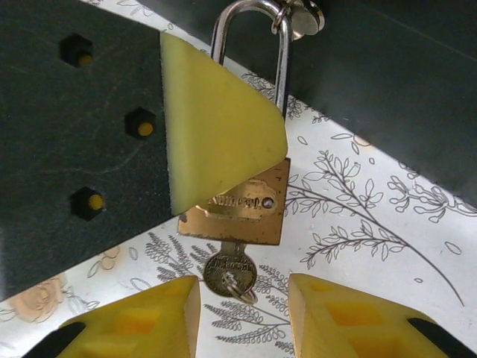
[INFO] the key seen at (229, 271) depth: 8.8 centimeters
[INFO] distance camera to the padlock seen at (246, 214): 8.4 centimeters
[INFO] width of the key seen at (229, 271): 1.6 centimeters
